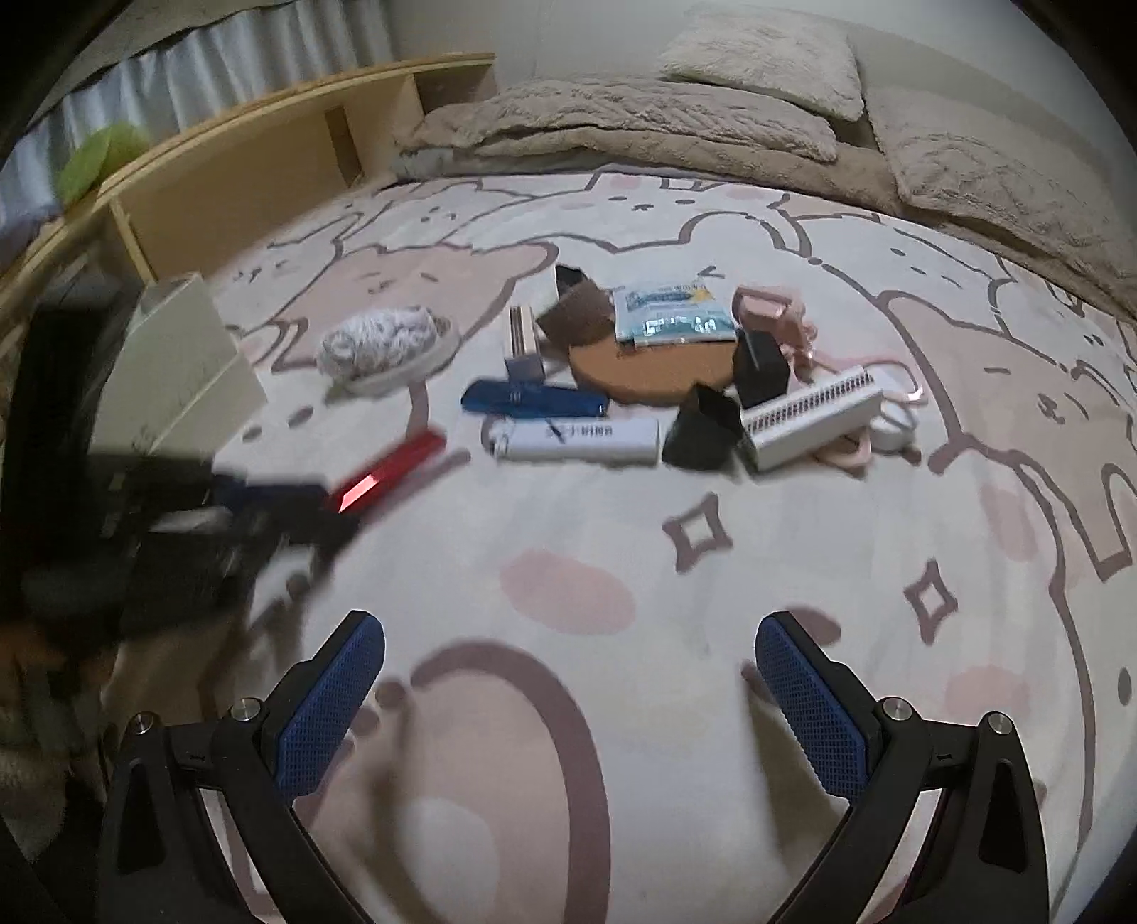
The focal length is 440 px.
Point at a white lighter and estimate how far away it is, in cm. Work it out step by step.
Location: (519, 441)
Edges: (489, 436), (658, 441)
Size in the image = √((658 − 489)² + (441 − 436)²) = 169 px
Physical size ≈ 7.6 cm
Depth = focal length × physical size / size in the image = 440 × 7.6 / 169 = 19.8 cm
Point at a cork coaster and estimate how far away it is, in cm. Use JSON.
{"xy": [657, 377], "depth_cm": 21.0}
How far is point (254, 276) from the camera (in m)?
0.469
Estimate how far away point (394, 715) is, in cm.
12.5
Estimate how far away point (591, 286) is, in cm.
23.1
